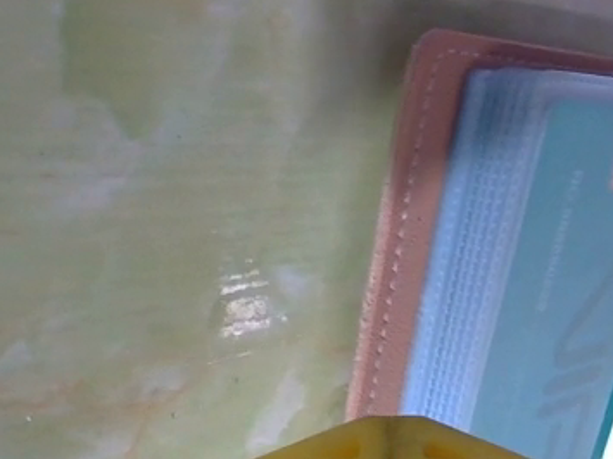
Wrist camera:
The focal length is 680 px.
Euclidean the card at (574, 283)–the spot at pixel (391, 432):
5.8 centimeters.
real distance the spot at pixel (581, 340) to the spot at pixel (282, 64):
8.3 centimeters.
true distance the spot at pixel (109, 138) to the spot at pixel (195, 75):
1.3 centimeters.
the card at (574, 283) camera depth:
12.4 centimeters.
